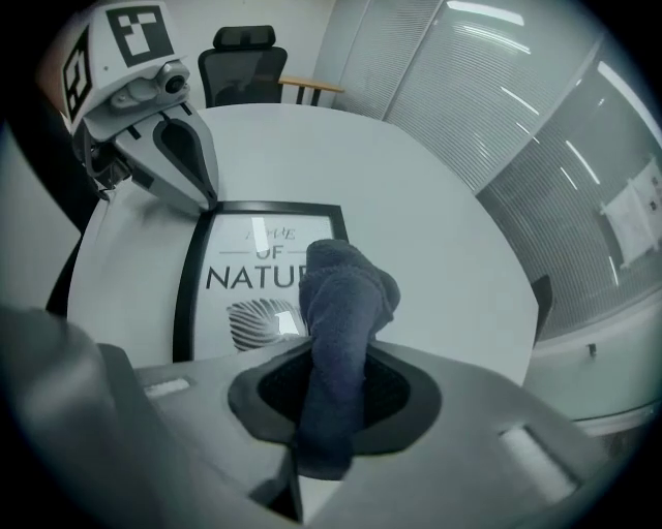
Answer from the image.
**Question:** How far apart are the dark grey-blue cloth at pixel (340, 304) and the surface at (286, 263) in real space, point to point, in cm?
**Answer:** Close to 7.1 centimetres.

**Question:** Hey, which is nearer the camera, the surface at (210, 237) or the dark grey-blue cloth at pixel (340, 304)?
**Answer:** The dark grey-blue cloth at pixel (340, 304) is closer to the camera.

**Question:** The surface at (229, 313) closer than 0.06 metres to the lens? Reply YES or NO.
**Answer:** NO

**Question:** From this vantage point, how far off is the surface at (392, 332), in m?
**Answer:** Depth: 0.139 metres.

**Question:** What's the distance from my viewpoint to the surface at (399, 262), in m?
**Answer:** The depth is 0.181 metres.

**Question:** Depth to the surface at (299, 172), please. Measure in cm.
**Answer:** About 21.1 centimetres.

